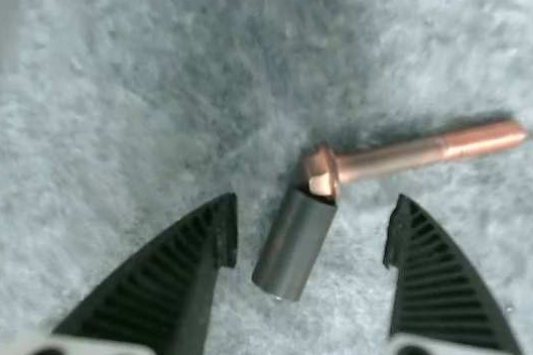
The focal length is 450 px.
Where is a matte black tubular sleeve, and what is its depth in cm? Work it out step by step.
Pixel: (291, 249)
Opposite edges: (272, 293), (313, 196)
Size in the image = √((313 − 272)² + (293 − 196)²) = 105 px
Real size ≈ 3.4 cm
Distance = focal length × real size ÷ size in the image = 450 × 3.4 ÷ 105 = 14.6 cm
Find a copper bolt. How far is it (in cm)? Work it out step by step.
Pixel: (326, 168)
Opposite edges: (305, 174), (514, 146)
Size in the image = √((514 − 305)² + (174 − 146)²) = 211 px
Real size ≈ 7.1 cm
Distance = focal length × real size ÷ size in the image = 450 × 7.1 ÷ 211 = 15.1 cm
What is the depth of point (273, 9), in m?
0.15
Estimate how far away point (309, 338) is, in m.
0.16
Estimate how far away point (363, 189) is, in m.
0.16
